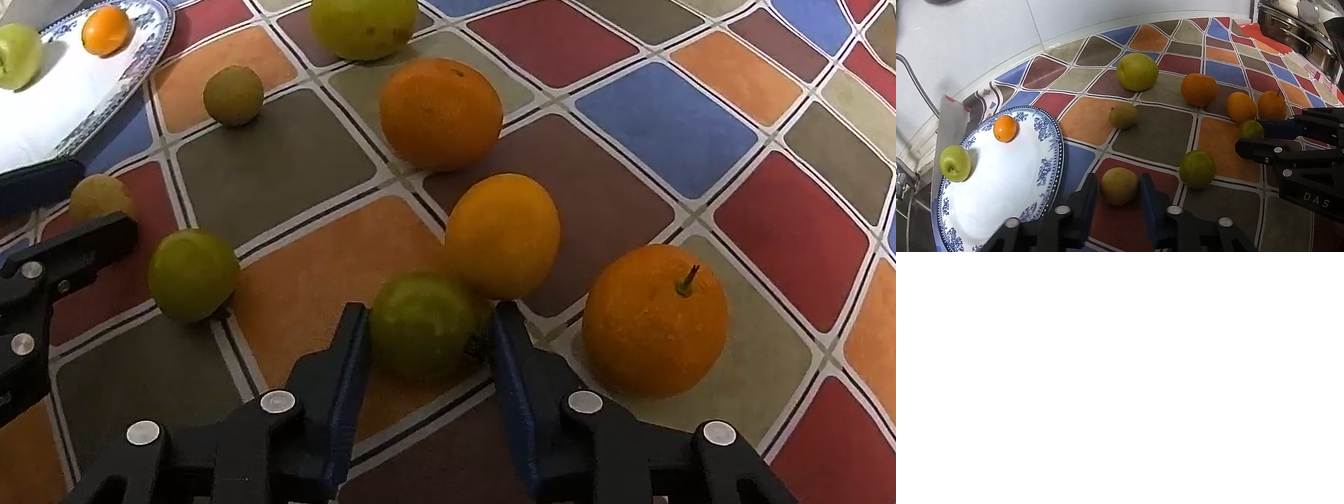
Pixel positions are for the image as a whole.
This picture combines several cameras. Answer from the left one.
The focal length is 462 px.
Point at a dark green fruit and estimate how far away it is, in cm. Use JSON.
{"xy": [423, 324], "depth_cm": 10.9}
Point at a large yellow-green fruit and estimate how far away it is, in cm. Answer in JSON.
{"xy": [362, 8], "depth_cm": 18.3}
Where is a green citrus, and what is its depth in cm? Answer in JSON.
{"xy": [192, 275], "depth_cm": 11.8}
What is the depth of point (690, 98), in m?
0.192
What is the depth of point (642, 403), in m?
0.111
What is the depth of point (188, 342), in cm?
12.7
